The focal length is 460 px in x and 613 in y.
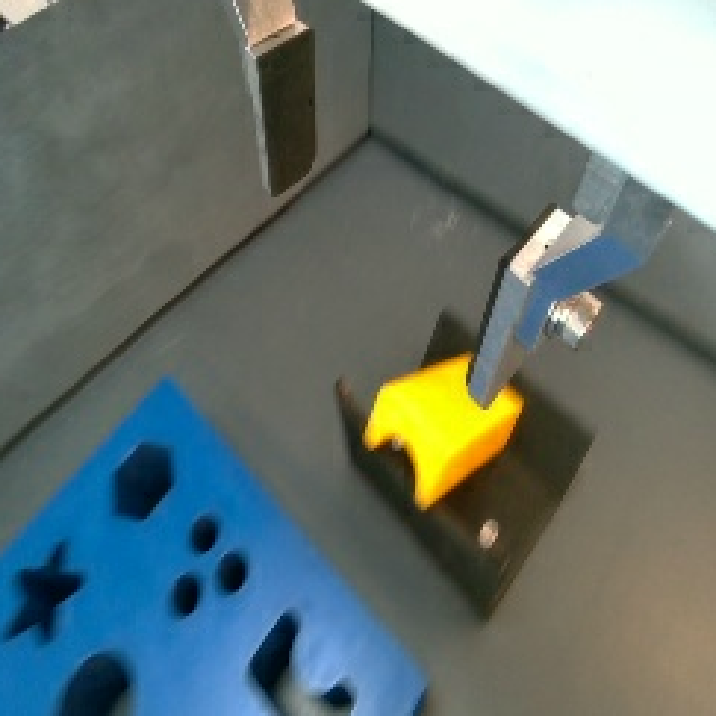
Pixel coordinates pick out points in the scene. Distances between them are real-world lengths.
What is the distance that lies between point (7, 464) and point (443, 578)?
0.35m

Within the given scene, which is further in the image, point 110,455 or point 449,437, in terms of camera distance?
point 110,455

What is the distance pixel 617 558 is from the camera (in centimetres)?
28.6

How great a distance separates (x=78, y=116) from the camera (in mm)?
385

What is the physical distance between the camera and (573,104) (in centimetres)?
7.0

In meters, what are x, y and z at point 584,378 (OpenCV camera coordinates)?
(0.169, 0.012, 0.346)

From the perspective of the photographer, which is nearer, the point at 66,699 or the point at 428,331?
the point at 66,699

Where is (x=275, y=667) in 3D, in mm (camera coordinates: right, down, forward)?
(-47, 133, 263)

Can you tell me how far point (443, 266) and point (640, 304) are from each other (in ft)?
0.51

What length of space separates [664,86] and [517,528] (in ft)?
0.86

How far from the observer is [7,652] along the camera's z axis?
0.814 feet

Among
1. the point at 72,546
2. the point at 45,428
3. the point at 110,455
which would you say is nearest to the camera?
the point at 72,546

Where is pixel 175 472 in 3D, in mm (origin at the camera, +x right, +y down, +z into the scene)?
(-116, 55, 289)

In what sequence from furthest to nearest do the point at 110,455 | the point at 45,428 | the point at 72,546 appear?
the point at 45,428, the point at 110,455, the point at 72,546

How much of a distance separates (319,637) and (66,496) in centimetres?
18.0

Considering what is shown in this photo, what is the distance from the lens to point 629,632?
0.874ft

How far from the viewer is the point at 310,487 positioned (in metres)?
0.33

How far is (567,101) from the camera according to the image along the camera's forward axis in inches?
2.77

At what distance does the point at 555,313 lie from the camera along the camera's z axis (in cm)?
10.7

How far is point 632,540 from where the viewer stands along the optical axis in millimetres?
289

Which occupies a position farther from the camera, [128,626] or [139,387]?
[139,387]

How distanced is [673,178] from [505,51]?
0.03 meters
